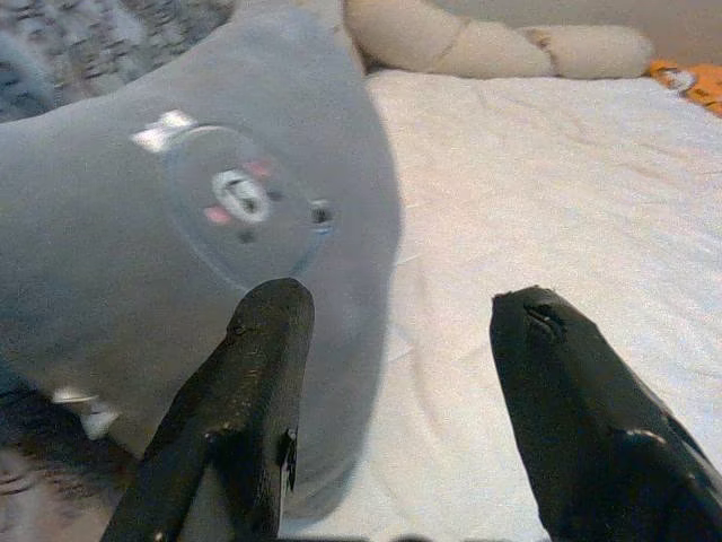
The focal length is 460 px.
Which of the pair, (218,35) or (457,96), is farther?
(457,96)

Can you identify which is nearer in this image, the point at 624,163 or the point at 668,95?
the point at 624,163

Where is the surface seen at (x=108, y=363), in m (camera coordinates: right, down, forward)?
(-0.098, 0.034, 0.176)

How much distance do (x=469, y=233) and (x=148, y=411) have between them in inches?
16.43

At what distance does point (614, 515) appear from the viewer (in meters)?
0.06

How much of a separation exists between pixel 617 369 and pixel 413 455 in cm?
27.1

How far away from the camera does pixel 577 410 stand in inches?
2.60

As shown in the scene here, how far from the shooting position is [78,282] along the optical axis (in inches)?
6.36

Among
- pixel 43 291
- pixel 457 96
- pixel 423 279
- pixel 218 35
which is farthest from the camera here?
pixel 457 96

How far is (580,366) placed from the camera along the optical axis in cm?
6.9

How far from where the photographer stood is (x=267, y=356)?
2.82 inches

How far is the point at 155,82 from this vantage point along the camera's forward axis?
8.41 inches

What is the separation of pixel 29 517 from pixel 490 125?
2.716 feet

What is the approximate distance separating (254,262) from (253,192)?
0.107ft

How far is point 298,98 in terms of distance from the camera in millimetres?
274

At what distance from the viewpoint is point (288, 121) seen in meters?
0.25

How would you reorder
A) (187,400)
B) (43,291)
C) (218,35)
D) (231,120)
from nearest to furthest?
(187,400) < (43,291) < (231,120) < (218,35)

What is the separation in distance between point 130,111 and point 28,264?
0.07 metres

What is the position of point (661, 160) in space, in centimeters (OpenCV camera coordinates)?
(46.7, -17.8, 72.1)

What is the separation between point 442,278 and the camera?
464 millimetres

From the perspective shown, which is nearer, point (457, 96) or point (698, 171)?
point (698, 171)

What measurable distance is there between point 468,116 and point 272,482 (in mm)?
884

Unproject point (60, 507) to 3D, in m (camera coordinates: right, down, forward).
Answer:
(-0.131, 0.100, 0.197)
